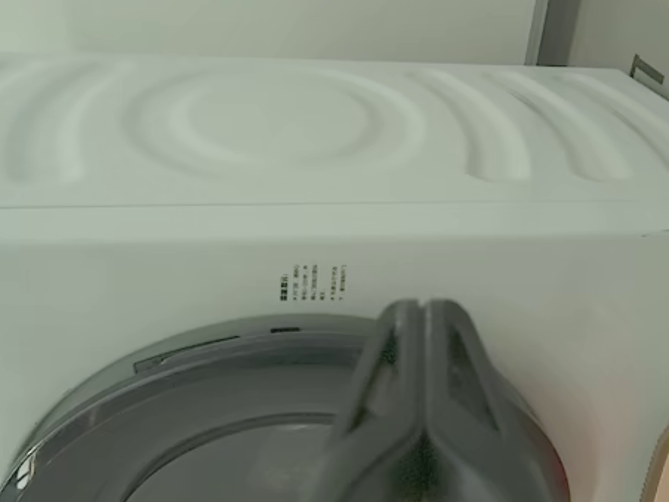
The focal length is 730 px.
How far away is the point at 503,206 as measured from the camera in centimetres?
47.0

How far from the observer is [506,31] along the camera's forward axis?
0.937 metres

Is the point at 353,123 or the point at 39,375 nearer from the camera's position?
the point at 39,375

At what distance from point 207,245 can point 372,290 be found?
10.5cm

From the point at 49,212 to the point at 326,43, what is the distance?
1.885 ft

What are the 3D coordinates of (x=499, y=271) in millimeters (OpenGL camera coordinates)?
(104, -13, -461)

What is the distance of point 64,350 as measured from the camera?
44.7 cm

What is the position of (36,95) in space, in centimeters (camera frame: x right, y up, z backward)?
(-22.9, 11.8, -57.0)

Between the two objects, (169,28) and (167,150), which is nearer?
(167,150)

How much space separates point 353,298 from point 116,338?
0.146 metres

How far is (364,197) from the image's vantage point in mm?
463

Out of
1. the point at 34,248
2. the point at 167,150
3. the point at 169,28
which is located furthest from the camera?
the point at 169,28

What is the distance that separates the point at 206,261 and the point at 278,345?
6.7 cm

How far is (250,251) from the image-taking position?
43.8 centimetres

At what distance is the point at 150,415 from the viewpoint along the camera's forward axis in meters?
0.450

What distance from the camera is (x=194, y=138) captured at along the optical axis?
0.517 m

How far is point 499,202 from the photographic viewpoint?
47.3cm

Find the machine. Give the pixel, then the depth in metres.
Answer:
[278,138], 0.527 metres
